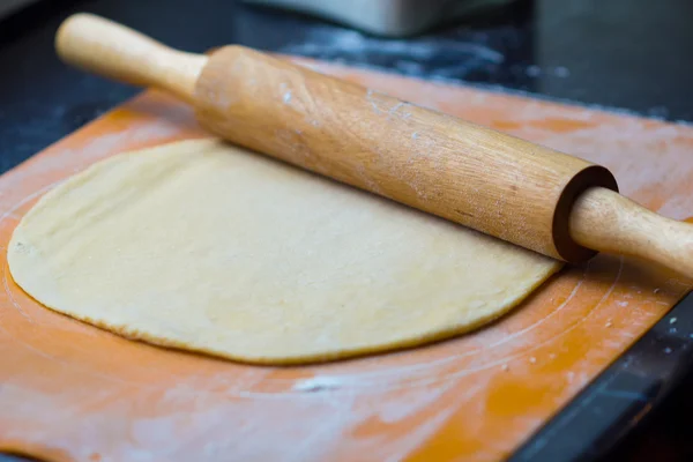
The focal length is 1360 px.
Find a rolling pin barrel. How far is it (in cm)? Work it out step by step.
Pixel: (399, 150)
Edge pixels: (198, 81), (593, 251)
Size in pixels = √((593 - 198)² + (251 - 81)²) = 430 px
True size ≈ 21.3 cm
Depth = focal length · true size / size in pixels = 1360 · 21.3 / 430 = 67.4 cm
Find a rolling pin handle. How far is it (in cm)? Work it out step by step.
Pixel: (127, 56)
Edge pixels: (58, 32), (196, 79)
Size in pixels = √((196 - 58)² + (79 - 32)²) = 146 px
True size ≈ 8.5 cm
Depth = focal length · true size / size in pixels = 1360 · 8.5 / 146 = 79.2 cm
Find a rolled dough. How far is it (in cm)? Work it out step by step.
Pixel: (258, 260)
Edge pixels: (13, 237), (539, 283)
Size in pixels = √((539 - 13)² + (283 - 237)²) = 528 px
True size ≈ 25.2 cm
Depth = focal length · true size / size in pixels = 1360 · 25.2 / 528 = 64.9 cm
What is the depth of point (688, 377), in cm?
58.4
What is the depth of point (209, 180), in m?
0.722
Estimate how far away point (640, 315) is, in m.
0.615
